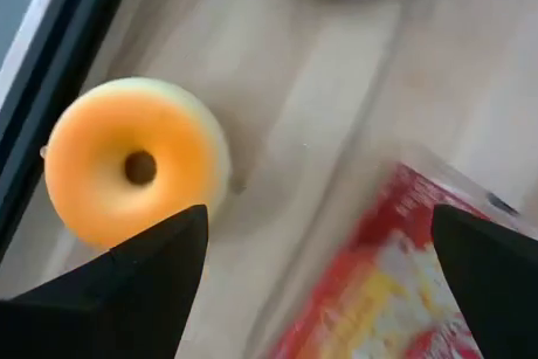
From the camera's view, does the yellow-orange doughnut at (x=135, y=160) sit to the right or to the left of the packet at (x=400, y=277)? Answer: Left.
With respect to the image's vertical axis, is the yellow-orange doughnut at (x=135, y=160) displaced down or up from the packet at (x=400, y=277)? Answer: Up.
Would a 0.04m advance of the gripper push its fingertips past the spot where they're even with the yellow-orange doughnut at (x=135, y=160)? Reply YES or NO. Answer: NO.
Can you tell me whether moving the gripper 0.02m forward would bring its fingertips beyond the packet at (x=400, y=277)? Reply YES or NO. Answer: NO.
